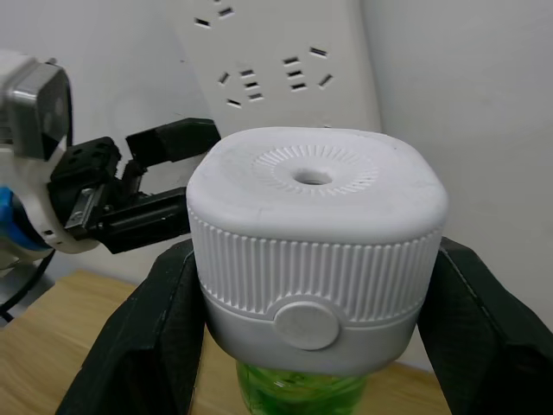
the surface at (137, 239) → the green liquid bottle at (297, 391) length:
5 in
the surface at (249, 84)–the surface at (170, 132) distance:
3 in
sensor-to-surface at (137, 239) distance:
7 in
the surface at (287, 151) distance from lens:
4 in
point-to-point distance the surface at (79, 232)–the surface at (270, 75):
5 in
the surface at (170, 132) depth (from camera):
9 in
